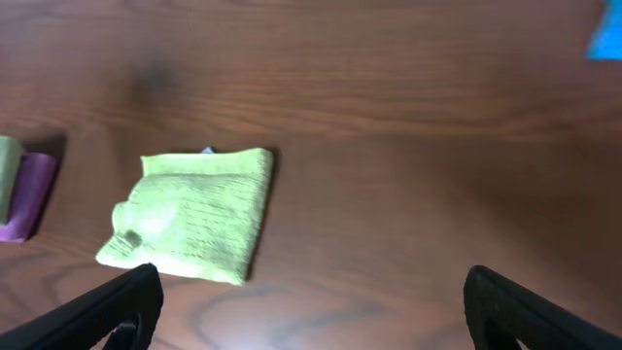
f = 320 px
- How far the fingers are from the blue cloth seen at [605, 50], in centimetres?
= 41.9
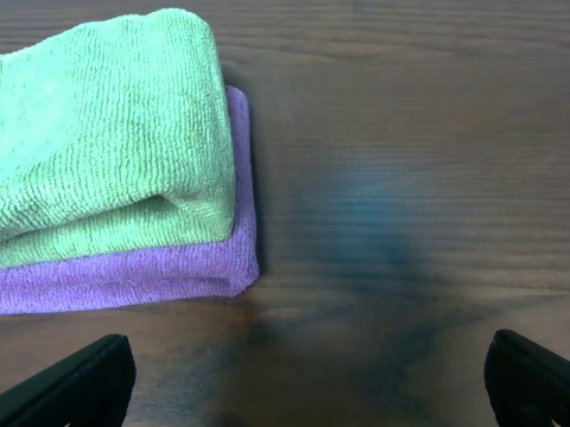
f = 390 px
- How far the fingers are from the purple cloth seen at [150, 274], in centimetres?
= 9.9
